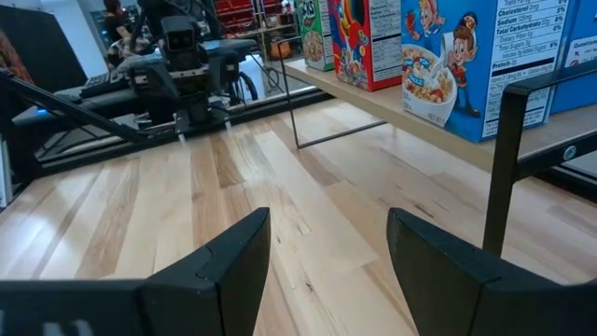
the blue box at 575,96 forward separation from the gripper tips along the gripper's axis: 7.0 centimeters
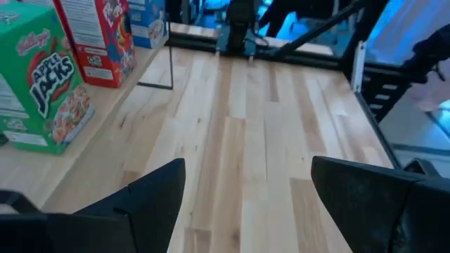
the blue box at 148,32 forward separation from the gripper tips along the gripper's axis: 32.3 centimeters
